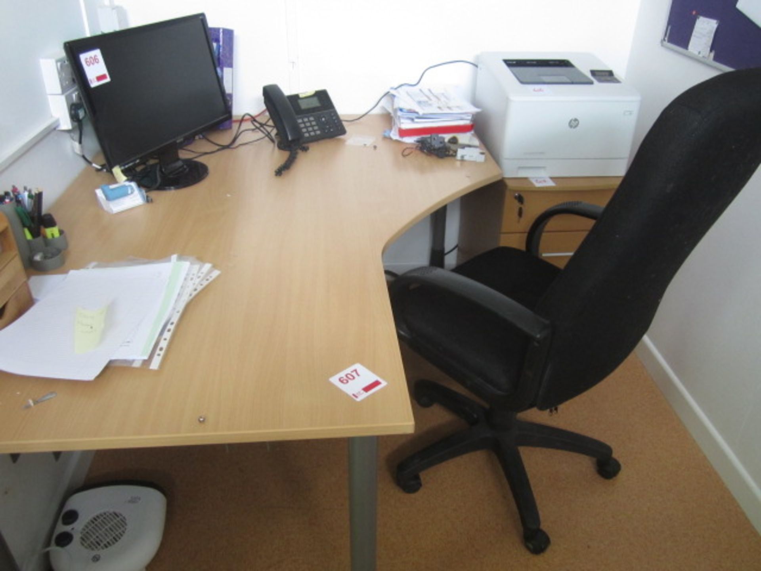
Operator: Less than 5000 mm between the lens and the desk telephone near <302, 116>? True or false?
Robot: true
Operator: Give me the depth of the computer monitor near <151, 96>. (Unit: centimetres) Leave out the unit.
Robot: 200.5
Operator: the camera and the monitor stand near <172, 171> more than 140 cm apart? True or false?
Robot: true
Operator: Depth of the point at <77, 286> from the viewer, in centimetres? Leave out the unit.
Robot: 163.6
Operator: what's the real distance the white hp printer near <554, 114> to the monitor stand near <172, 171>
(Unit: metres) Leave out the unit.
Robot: 0.995
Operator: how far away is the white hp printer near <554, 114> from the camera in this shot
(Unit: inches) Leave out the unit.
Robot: 85.5
